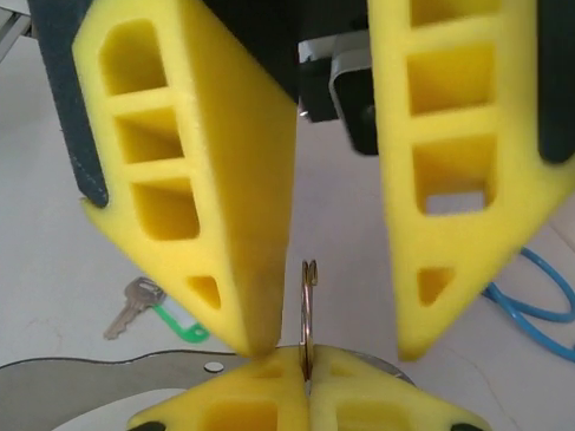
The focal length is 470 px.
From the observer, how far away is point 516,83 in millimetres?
52

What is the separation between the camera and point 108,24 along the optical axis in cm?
6.3

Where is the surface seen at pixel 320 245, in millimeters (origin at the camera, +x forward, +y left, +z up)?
(418, -30, -26)

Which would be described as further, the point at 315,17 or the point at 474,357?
the point at 474,357

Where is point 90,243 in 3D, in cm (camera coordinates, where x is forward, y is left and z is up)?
(32.3, 13.6, -1.9)

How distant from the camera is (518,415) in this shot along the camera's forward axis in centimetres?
34.3

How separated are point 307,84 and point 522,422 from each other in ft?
1.044

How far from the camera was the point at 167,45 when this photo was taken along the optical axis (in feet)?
0.205

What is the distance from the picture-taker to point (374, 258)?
43.1 cm

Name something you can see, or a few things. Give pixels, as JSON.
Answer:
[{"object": "small split ring", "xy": [307, 307]}]

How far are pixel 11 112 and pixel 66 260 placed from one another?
0.182m

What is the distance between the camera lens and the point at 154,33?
63 mm

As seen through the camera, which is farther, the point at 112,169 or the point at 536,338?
the point at 536,338

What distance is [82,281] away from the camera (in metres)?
0.297

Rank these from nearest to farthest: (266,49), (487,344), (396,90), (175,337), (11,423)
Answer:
(396,90)
(266,49)
(11,423)
(175,337)
(487,344)

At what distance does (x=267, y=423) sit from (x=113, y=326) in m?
0.234

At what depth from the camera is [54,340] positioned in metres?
0.261

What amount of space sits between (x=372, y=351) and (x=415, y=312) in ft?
0.963
